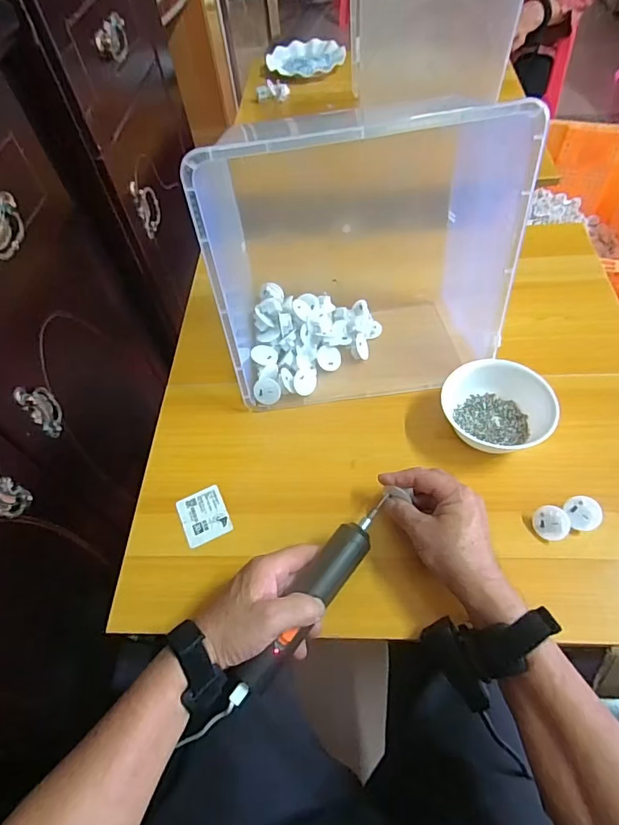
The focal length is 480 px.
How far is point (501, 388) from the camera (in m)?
0.524
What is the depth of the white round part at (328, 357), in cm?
62.3
